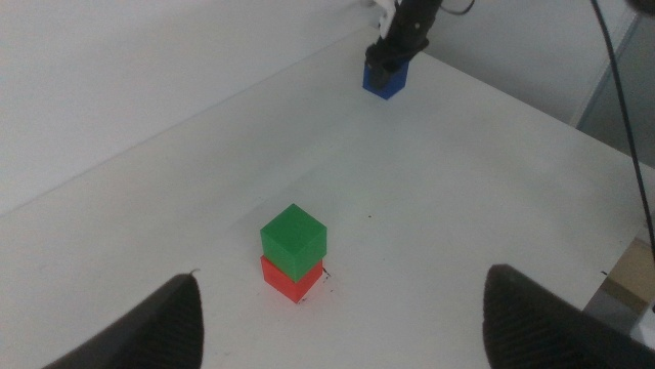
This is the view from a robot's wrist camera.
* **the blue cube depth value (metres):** 0.703
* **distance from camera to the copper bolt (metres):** copper bolt not visible
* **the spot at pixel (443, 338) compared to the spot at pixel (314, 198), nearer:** spot at pixel (443, 338)
